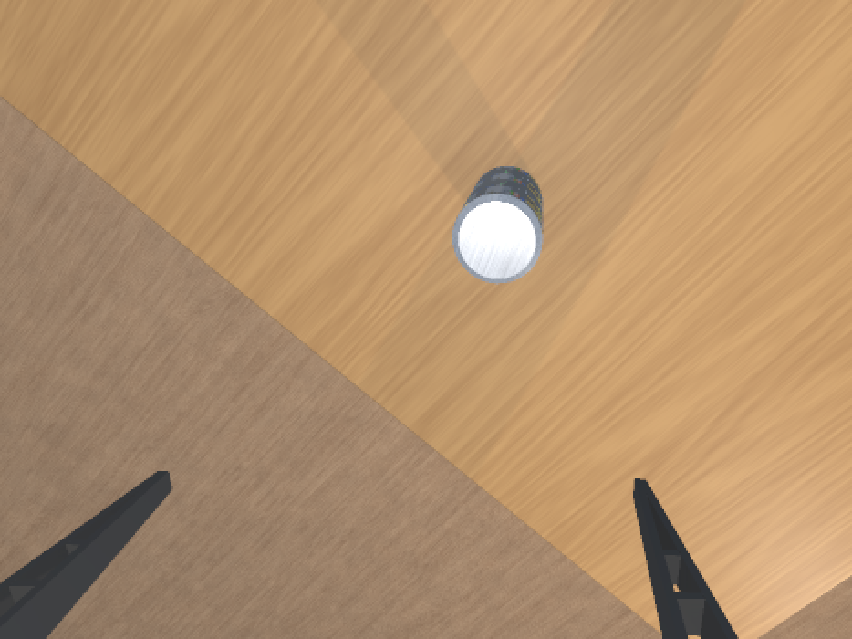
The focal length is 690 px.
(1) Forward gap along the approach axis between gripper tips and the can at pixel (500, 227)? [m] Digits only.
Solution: 0.266
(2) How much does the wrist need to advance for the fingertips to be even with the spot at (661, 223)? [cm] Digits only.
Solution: 40.1
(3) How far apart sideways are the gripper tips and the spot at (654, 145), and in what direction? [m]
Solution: 0.114 right
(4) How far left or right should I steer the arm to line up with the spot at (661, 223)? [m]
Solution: 0.124 right
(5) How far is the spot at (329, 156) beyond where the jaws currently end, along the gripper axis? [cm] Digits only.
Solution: 40.0
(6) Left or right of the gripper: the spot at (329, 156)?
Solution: left
